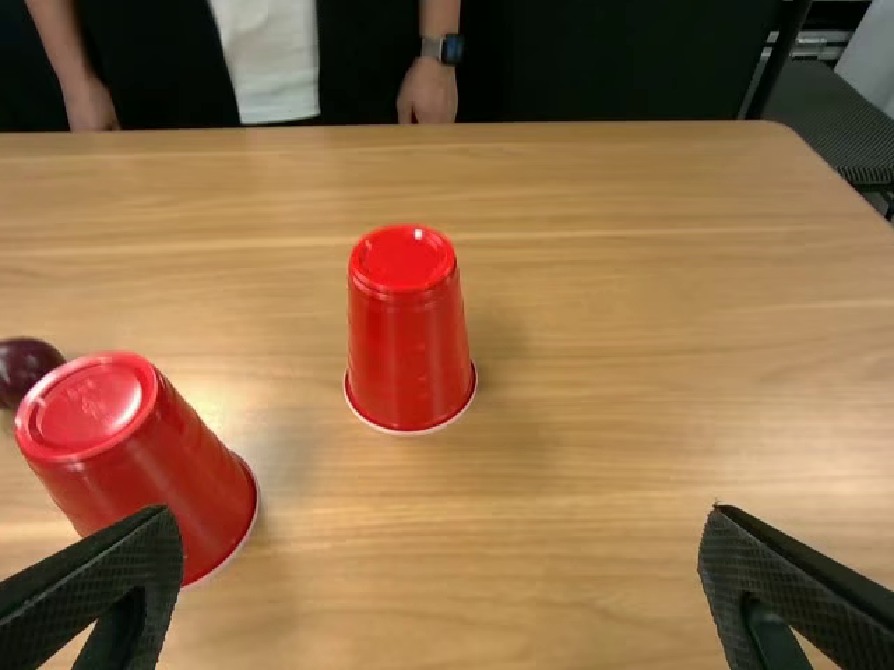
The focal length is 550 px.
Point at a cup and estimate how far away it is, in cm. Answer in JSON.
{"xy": [109, 436], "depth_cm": 23.3}
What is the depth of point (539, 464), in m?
0.352
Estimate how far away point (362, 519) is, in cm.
32.6
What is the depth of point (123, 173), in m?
0.598
